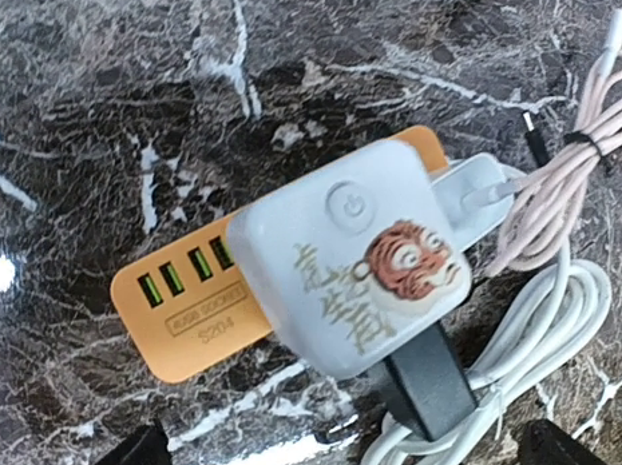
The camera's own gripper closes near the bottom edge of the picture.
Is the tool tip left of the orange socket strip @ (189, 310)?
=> no
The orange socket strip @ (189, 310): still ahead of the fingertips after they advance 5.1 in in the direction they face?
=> no
